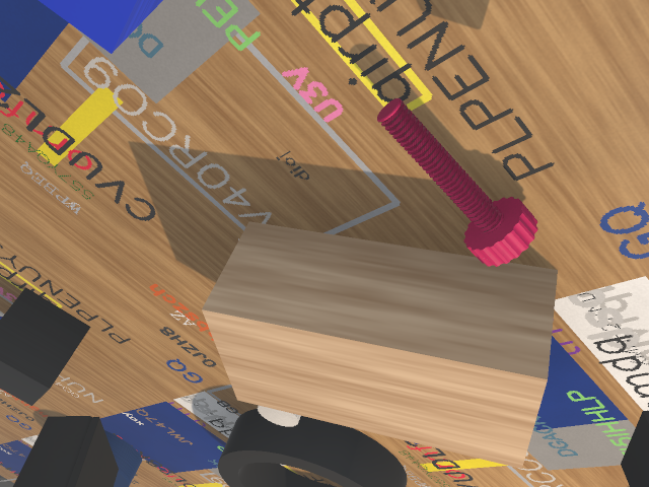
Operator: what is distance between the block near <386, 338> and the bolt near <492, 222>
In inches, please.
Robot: 1.7 in.
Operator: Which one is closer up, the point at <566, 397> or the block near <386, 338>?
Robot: The block near <386, 338>.
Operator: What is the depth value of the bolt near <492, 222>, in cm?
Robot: 17.3 cm.
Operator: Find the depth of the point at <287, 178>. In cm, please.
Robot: 20.2 cm.
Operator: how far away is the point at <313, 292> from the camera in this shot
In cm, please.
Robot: 19.9 cm.
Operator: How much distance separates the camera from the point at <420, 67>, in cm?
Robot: 15.9 cm.
